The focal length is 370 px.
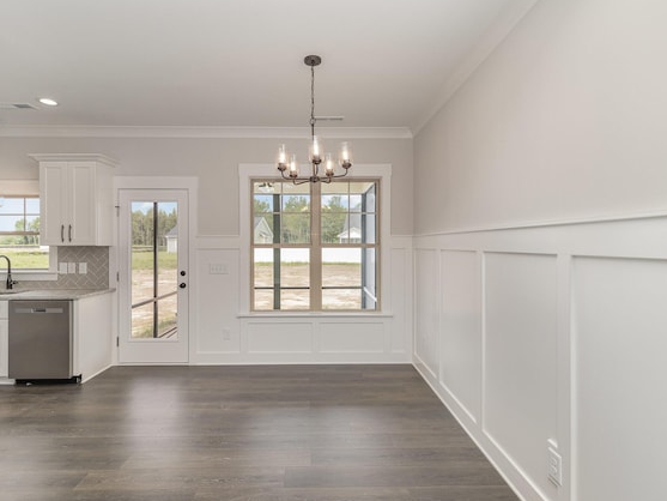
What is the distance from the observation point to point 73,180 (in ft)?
12.6

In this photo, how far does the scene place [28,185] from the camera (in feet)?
13.4

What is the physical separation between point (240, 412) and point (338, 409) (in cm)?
82

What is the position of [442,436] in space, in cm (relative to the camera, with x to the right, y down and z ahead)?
(79, 135, 272)

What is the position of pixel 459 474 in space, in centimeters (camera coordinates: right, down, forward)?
(77, 137, 230)

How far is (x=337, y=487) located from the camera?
2144mm

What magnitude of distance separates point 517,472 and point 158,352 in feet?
12.3

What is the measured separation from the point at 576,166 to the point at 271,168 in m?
3.22

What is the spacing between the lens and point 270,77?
294cm

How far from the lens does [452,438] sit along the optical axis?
2.70m

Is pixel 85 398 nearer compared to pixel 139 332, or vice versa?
pixel 85 398

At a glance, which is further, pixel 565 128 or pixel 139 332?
pixel 139 332

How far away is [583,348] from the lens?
5.33ft

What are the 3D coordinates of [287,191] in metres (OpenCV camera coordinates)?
(-0.55, -0.71, 4.42)

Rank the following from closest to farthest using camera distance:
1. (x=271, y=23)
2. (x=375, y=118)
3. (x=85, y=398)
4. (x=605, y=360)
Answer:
(x=605, y=360)
(x=271, y=23)
(x=85, y=398)
(x=375, y=118)

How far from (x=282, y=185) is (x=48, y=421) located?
10.3 ft

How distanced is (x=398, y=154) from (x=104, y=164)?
3.35m

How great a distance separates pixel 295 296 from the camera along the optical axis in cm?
444

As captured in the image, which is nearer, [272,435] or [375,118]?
[272,435]

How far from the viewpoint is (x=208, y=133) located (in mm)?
4212

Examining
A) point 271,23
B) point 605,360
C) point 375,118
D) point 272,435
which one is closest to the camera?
point 605,360

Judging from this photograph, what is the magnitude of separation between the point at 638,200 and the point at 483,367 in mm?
1513

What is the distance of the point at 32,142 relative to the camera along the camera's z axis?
4098 millimetres
